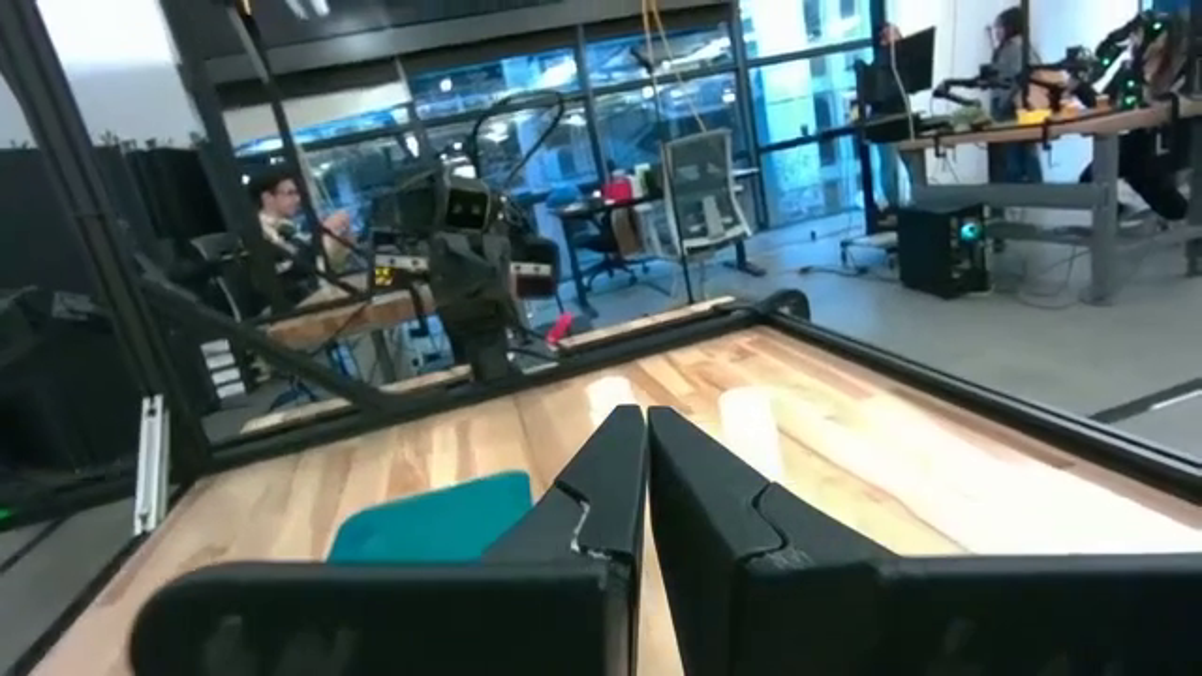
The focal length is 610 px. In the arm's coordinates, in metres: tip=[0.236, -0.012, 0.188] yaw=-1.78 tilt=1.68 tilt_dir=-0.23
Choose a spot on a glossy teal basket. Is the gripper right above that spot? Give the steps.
Glossy teal basket: pixel (436, 526)
Going straight down, the gripper lands: below the picture
Gap right in the picture ≈ -0.158 m
Gap up in the picture ≈ 0.264 m
Picture right, in the arm's axes = (cos(yaw), sin(yaw)) = (cos(-1.78), sin(-1.78)) = (-0.208, -0.978)
Picture up, in the arm's axes = (-sin(yaw), cos(yaw)) = (0.978, -0.208)
Move = gap right * picture right + gap up * picture up = -0.158 * (-0.208, -0.978) + 0.264 * (0.978, -0.208) = (0.291, 0.100) m
Target = tip + move = (0.236, -0.012) + (0.291, 0.100) = (0.527, 0.088) m
Length of the move = sqrt(0.291^2 + 0.100^2) = 0.308 m
Lined up (within 0.02 m)? 0.308 >= 0.02, so no
